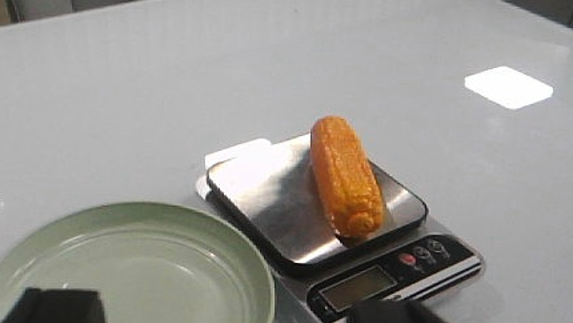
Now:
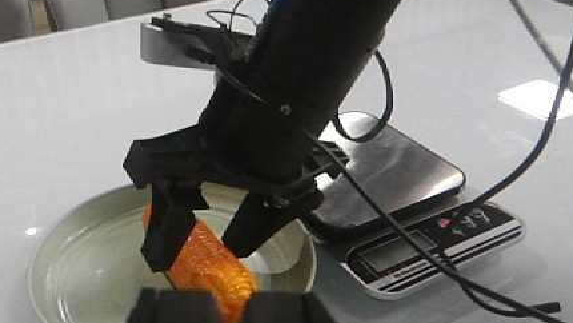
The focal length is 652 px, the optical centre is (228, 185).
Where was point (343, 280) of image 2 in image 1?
[303, 320]
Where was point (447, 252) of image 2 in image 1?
[406, 291]
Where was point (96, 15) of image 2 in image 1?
[59, 2]
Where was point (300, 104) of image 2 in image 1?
moved
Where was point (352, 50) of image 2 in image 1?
moved
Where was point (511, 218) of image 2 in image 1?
[470, 253]
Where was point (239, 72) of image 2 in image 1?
moved
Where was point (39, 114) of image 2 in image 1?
out of view
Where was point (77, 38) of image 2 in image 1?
[39, 29]
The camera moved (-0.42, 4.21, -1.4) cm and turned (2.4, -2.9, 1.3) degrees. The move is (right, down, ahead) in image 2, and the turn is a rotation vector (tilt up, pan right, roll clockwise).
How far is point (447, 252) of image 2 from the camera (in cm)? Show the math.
In image 1: (406, 291)
Lens distortion: small
With the camera's turn undone = (406, 291) rotated by (-2.4, 2.9, -1.3) degrees = (446, 317)
Shift in y = 317 - 252 = 65 px
Pixels from centre = 317 - 185 = 132 px
Depth = (focal length · move down - pixels from centre · move ahead) / shift = (652 · 4.21 - 132 · (-1.4)) / 65 = (2744.92 - (-184.8)) / 65 = 2929.72 / 65 = 45.1 cm
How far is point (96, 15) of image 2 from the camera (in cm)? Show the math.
In image 1: (59, 2)
Lens distortion: small
With the camera's turn undone = (59, 2) rotated by (-2.4, 2.9, -1.3) degrees = (92, 37)
Shift in y = 37 - 15 = 22 px
Pixels from centre = 37 - 185 = -148 px
Depth = (focal length · move down - pixels from centre · move ahead) / shift = (652 · 4.21 - (-148) · (-1.4)) / 22 = (2744.92 - 207.2) / 22 = 2537.72 / 22 = 115.4 cm
